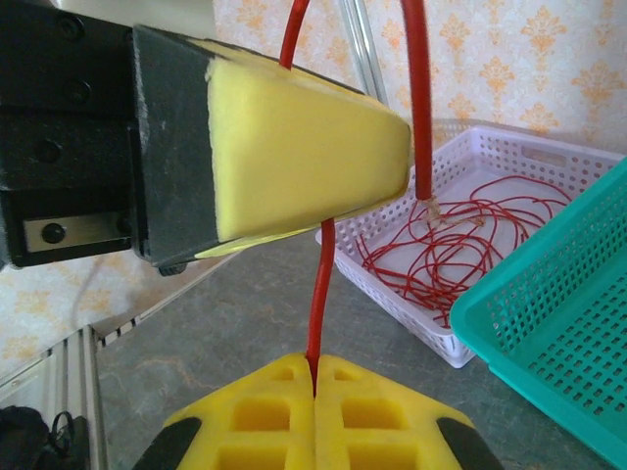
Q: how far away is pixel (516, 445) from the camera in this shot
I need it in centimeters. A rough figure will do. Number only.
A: 34
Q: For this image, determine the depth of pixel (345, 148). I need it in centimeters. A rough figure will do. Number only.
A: 7
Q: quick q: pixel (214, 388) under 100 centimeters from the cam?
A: yes
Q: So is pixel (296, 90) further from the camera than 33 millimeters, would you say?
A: yes
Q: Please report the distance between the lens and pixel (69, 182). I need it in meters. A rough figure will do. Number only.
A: 0.10
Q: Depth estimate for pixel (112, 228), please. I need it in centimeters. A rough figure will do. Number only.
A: 12
